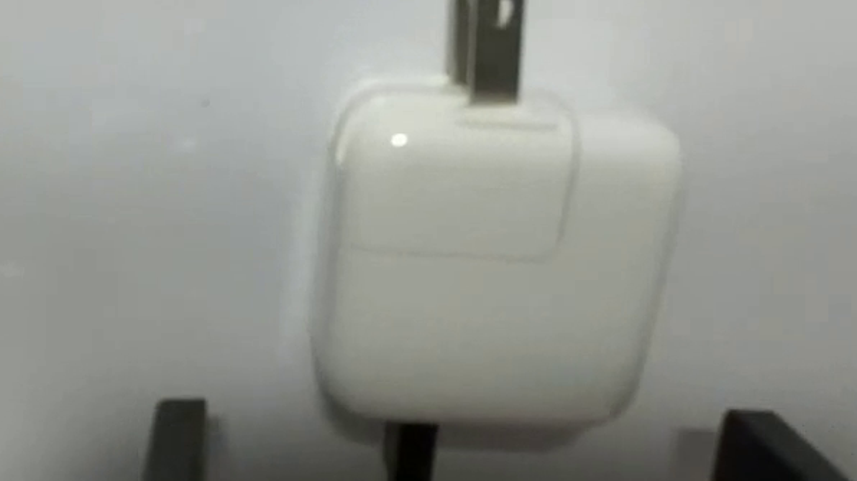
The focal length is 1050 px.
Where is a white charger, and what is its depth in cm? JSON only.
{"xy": [492, 286], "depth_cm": 14.0}
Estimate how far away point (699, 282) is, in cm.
17.2
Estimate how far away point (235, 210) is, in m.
0.17
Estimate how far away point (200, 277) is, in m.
0.17
